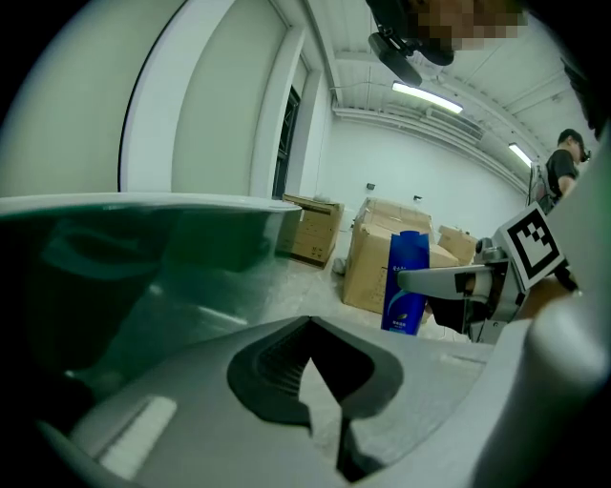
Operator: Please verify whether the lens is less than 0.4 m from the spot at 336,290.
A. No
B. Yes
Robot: A
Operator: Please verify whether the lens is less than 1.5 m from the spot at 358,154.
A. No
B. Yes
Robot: A
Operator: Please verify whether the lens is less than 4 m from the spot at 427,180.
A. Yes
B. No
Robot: A
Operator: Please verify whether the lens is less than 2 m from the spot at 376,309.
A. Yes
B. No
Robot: A
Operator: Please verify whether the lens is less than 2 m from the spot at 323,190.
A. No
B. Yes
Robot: A
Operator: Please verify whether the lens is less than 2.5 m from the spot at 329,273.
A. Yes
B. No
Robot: A
